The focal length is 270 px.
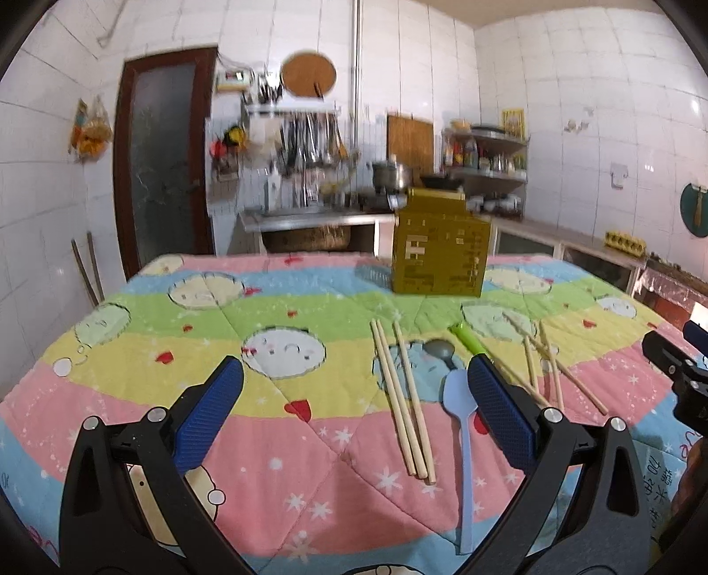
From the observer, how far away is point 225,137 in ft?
3.916

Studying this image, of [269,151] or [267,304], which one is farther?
[269,151]

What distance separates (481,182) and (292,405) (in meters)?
2.533

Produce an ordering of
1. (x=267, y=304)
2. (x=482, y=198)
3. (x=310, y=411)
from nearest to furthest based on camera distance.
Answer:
(x=310, y=411) < (x=267, y=304) < (x=482, y=198)

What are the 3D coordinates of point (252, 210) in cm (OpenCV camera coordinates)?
(-61.7, -43.6, 155.2)

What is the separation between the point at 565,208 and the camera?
1.580m

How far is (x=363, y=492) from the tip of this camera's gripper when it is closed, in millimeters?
103

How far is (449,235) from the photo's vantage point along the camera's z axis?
40.0 centimetres

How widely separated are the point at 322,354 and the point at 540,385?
23.7 centimetres

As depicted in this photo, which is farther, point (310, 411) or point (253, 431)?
point (310, 411)

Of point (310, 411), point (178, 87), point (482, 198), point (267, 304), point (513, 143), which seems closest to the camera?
point (310, 411)

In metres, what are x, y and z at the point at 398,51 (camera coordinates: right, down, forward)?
(0.347, -1.798, 1.555)

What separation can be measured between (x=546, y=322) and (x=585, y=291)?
210 mm

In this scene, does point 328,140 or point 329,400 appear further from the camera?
point 328,140

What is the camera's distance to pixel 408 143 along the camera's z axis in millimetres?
1849

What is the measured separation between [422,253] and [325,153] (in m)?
1.416

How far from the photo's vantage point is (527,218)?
1821 millimetres

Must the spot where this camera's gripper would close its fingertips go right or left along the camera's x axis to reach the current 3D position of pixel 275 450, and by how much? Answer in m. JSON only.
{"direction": "left", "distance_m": 0.057}

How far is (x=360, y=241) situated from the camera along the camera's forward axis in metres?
1.413

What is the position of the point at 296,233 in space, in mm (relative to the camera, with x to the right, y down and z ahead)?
(-265, -225, 1235)

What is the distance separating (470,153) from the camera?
1.920m

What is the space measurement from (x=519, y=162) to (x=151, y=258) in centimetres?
282.5

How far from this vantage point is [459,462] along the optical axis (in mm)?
156

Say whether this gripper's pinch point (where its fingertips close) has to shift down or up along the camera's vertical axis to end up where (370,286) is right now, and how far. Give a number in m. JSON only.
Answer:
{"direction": "up", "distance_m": 0.027}

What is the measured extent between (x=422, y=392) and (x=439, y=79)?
8.177ft

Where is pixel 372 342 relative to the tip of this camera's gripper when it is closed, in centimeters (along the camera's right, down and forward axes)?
(2.2, 3.5, 18.0)

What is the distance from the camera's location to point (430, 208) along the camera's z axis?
1.510 ft
